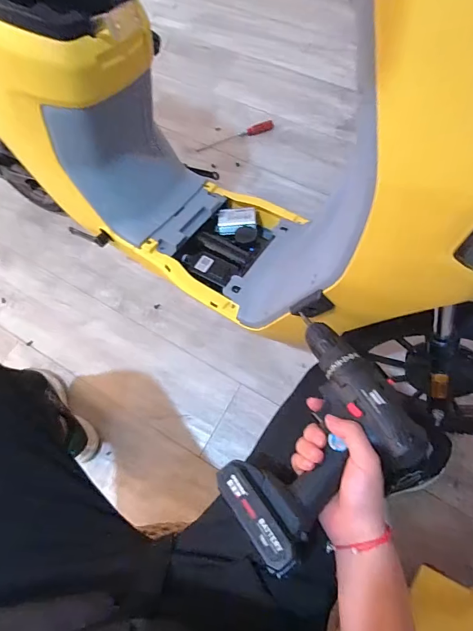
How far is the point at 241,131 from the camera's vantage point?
119.5cm

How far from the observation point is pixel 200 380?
3.149ft

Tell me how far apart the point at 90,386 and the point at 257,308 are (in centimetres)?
53.0

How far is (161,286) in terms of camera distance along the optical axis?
1030 mm

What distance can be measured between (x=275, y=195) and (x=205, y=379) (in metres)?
0.551

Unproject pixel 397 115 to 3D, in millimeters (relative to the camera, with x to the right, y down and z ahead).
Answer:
(120, -149, 283)

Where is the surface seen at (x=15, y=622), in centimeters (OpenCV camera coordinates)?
(-22.2, 30.8, 38.0)

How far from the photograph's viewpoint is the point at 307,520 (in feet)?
1.164

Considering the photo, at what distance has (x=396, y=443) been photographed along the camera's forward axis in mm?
369

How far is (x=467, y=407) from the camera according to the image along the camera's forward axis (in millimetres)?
772

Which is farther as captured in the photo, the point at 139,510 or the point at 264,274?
the point at 139,510

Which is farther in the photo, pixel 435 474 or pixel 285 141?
pixel 285 141

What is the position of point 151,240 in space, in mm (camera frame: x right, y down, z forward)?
(-171, -151, 767)

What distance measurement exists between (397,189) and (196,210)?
550 millimetres

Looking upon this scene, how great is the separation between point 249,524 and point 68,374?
0.773 m

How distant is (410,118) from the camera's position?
28.3 cm

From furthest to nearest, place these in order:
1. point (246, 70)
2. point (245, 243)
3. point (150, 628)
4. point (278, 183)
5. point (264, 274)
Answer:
point (246, 70) > point (278, 183) > point (245, 243) > point (264, 274) > point (150, 628)

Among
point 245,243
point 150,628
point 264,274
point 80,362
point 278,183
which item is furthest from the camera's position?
point 278,183

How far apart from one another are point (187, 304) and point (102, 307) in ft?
0.768

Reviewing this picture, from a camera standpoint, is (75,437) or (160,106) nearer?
(75,437)

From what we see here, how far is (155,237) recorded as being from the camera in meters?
0.770

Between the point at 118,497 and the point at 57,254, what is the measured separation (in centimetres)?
67.9

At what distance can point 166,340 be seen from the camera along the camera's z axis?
100.1 cm
